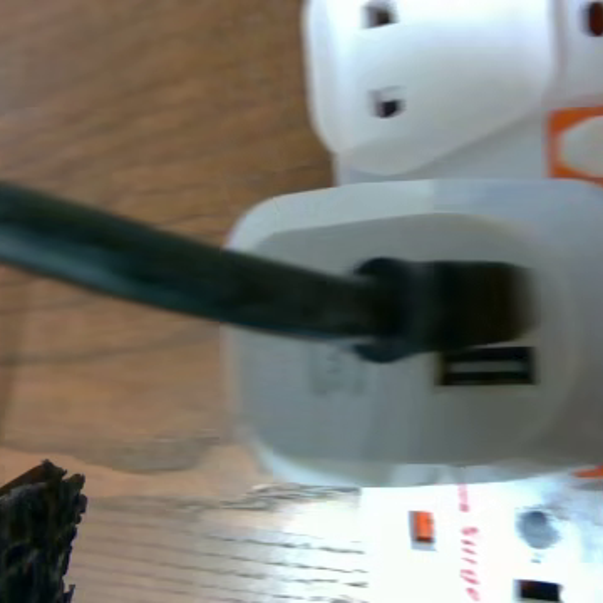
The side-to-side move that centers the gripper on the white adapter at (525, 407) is 0.028m right.
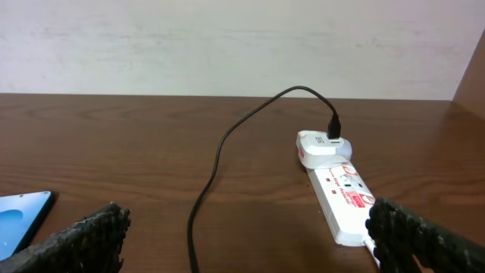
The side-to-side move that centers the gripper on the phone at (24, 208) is 0.262m left.
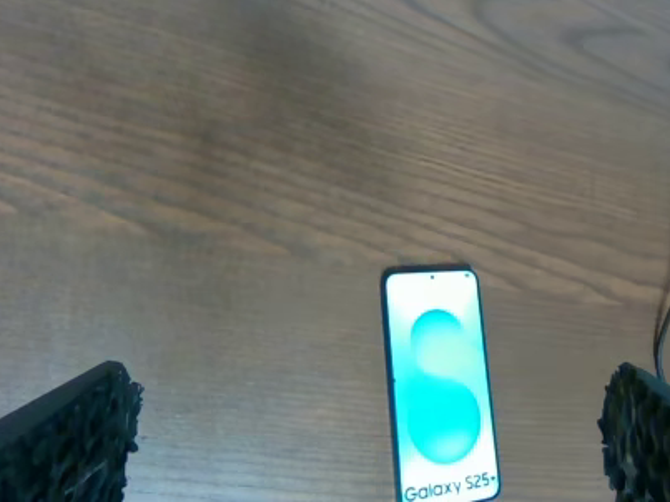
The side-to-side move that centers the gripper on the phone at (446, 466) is 0.048m right.
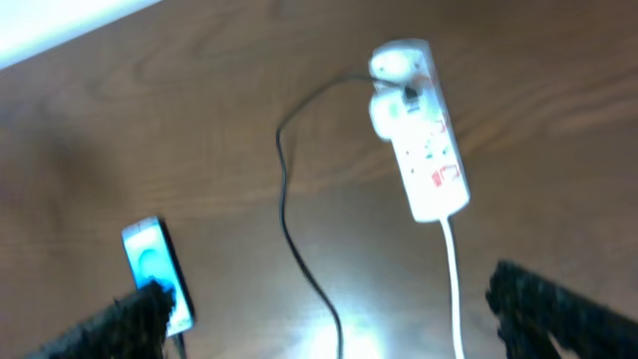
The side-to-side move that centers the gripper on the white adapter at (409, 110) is 0.098m right.
